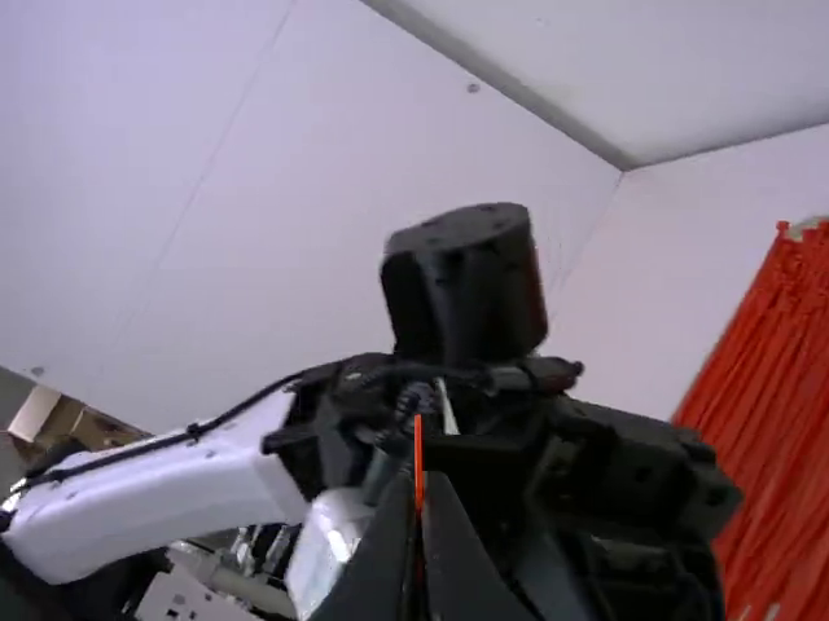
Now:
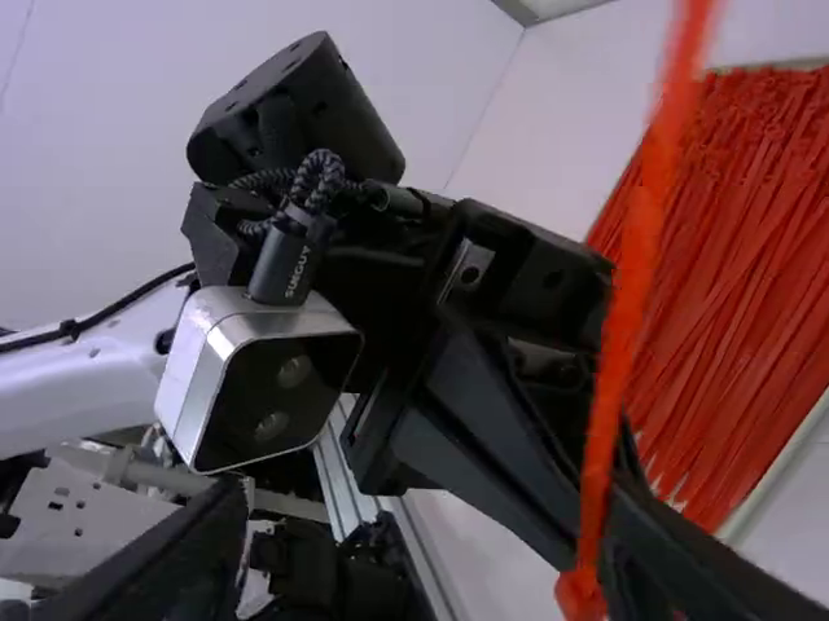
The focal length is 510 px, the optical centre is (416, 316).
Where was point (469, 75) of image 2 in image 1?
[569, 215]
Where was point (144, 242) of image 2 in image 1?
[264, 357]
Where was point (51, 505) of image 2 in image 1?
[169, 612]
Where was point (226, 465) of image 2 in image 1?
moved
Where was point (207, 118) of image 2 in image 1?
moved
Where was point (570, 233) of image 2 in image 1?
[678, 372]
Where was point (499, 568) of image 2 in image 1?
out of view
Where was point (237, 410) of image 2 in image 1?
moved
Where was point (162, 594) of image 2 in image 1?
on the gripper
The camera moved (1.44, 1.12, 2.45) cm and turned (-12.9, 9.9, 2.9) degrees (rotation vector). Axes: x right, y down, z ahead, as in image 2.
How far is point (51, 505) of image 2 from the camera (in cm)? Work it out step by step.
In image 1: (169, 612)
Lens distortion: small
Without the rotation = (169, 612) rotated by (12.9, -9.9, -2.9) degrees = (96, 508)
Parallax in x = 96 − 51 = 45 px
Pixels from centre = 96 − 416 = -320 px
Depth = (focal length × move right − pixels from centre × move ahead) ÷ parallax = (510 × 1.44 − (-320) × 2.45) ÷ 45 = (734.4 − (-784)) ÷ 45 = 1518.4 ÷ 45 = 33.7 cm
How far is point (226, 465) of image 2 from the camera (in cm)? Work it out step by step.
In image 1: it moved, so can't triangulate
Depth ≈ 12.6 cm
